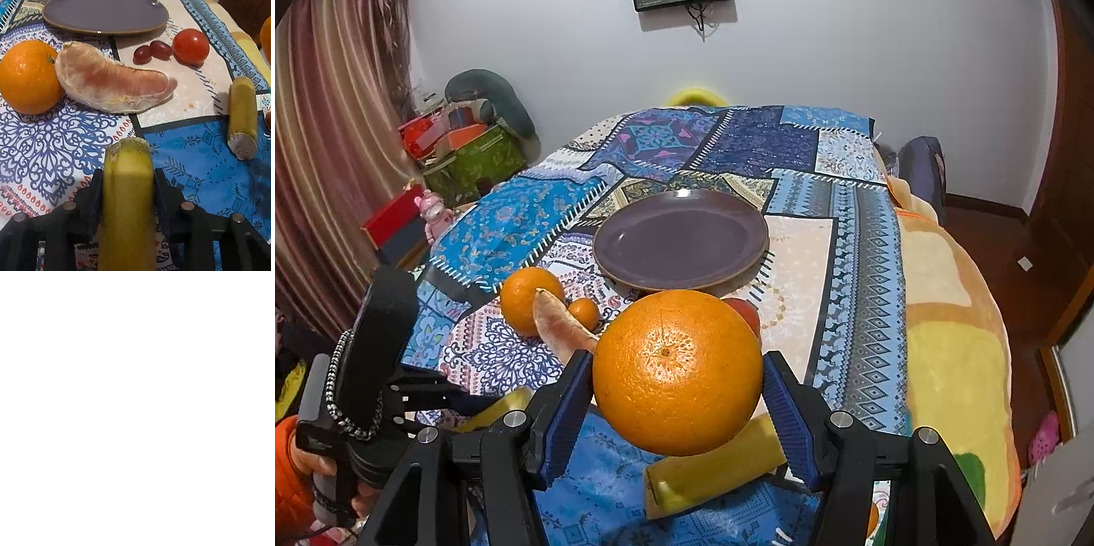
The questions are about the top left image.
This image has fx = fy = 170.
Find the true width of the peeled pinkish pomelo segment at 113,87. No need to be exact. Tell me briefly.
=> Approximately 4 centimetres.
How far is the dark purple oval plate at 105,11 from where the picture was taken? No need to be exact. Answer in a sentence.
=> Its depth is about 22 centimetres.
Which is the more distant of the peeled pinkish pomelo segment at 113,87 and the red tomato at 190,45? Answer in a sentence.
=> My answer is the red tomato.
